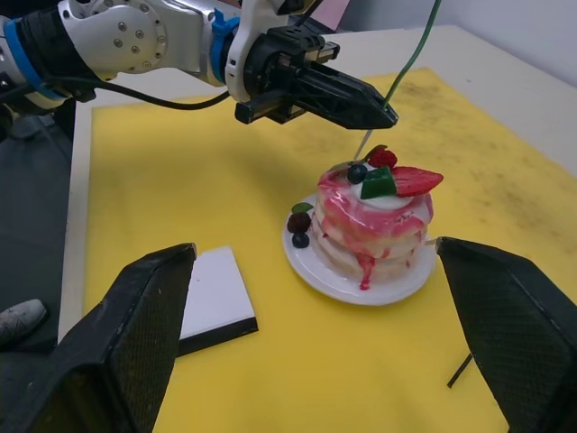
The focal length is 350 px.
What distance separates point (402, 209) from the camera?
227mm

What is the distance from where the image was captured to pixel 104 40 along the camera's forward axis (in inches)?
9.87

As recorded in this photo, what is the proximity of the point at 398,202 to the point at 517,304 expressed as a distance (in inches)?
6.37

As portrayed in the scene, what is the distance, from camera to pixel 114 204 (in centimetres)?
31.5

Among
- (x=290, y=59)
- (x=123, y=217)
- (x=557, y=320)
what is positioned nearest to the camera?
(x=557, y=320)

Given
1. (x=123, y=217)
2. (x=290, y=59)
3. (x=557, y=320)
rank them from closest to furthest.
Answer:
1. (x=557, y=320)
2. (x=290, y=59)
3. (x=123, y=217)

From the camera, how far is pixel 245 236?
0.971 ft

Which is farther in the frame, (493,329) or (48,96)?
(48,96)

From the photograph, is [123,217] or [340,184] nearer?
[340,184]

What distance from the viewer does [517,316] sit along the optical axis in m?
0.069

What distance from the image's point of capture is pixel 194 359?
22.1 centimetres

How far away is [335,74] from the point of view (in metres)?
0.248

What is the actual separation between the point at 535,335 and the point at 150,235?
0.912 ft

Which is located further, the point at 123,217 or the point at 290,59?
the point at 123,217

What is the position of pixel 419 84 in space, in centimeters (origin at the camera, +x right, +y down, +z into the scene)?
(19.9, -19.7, 52.7)

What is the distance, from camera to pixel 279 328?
240mm

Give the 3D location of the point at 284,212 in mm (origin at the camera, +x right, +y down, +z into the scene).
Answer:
(-3, -2, 319)

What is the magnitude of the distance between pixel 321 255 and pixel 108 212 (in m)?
0.191

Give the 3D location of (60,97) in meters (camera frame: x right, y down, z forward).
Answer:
(-0.184, -0.095, 0.281)

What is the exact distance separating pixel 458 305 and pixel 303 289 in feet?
0.585

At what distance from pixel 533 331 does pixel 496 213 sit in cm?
31.4

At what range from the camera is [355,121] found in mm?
247

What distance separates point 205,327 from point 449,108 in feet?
1.424
